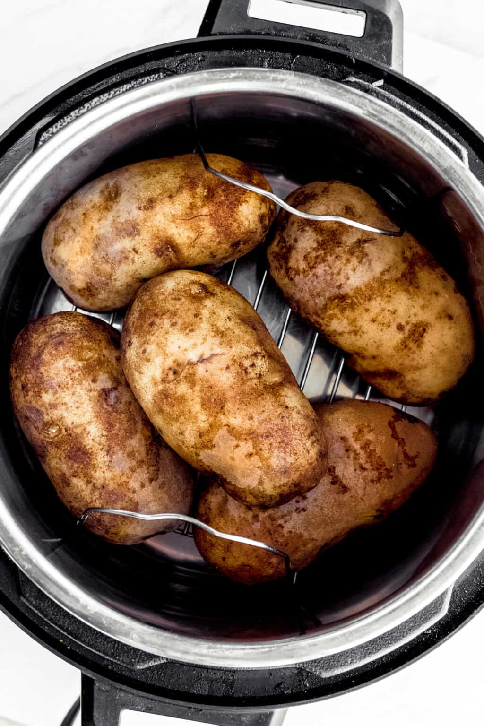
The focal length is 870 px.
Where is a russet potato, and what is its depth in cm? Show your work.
Pixel: (336, 500)
Edges: (210, 563), (427, 426)
Apparent size = sqrt((427 - 210)^2 + (563 - 426)^2) = 257 px
Actual size ≈ 11.5 cm
Depth = focal length * actual size / apparent size = 870 * 11.5 / 257 = 38.9 cm
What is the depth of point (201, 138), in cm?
41.0
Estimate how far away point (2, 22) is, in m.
0.495
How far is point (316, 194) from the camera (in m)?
0.400
